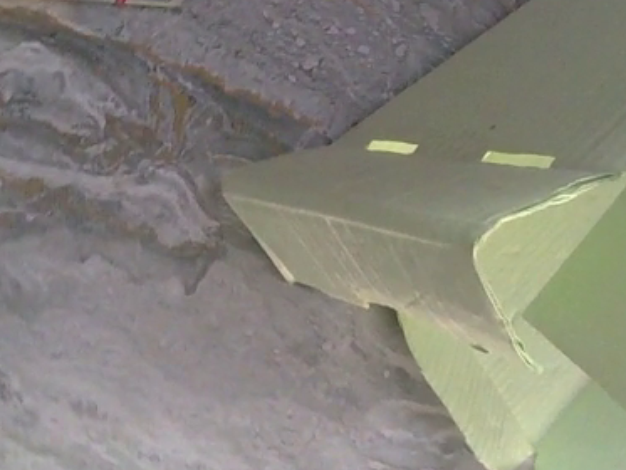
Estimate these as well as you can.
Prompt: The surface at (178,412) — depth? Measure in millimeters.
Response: 188 millimeters

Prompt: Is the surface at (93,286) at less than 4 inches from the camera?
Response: no

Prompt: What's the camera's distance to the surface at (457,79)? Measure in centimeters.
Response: 22.2 centimeters

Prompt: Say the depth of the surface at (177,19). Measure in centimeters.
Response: 20.5 centimeters

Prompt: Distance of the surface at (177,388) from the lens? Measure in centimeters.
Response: 18.9 centimeters

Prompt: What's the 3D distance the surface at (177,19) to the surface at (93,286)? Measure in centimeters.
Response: 8.5 centimeters

